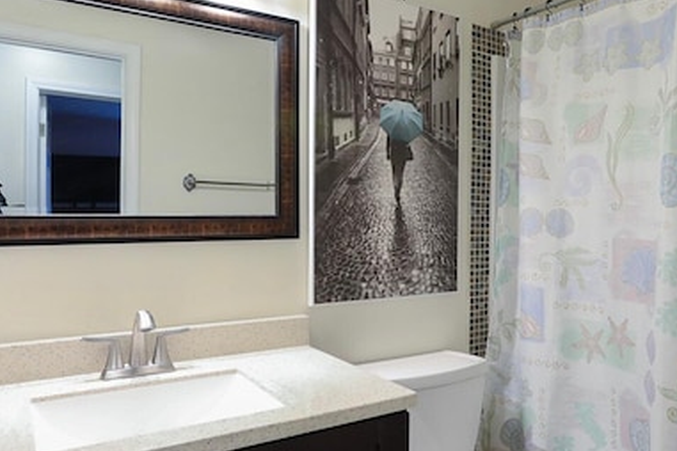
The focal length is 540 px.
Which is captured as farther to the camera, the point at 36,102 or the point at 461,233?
the point at 461,233

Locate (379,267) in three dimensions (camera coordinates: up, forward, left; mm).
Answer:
(-144, 1842, -148)

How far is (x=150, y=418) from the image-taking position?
52.9 inches

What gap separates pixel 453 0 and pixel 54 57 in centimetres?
133

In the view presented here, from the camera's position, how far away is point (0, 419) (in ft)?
3.78

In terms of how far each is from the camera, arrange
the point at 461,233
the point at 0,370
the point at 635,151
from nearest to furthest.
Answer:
1. the point at 0,370
2. the point at 635,151
3. the point at 461,233

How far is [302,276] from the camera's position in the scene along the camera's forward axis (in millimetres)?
1732

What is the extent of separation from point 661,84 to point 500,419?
4.48 feet

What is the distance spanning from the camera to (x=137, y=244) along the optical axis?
151cm

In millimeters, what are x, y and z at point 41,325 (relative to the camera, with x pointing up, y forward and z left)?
(-246, 1418, 712)

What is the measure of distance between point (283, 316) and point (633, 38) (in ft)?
4.67

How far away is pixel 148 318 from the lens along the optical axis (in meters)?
1.39

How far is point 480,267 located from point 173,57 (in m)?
1.32

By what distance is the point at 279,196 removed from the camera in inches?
66.0

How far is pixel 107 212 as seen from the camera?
4.83 ft

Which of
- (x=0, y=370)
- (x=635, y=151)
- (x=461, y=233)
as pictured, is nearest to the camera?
(x=0, y=370)

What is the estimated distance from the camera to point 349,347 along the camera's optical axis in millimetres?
1811

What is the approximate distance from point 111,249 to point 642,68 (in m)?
1.65

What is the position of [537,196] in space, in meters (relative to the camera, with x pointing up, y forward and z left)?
(0.11, 1.91, -0.74)

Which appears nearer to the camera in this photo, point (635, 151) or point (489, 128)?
point (635, 151)

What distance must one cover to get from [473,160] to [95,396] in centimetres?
149

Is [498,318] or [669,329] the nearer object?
[669,329]

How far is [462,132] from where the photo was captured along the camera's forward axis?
2052 mm
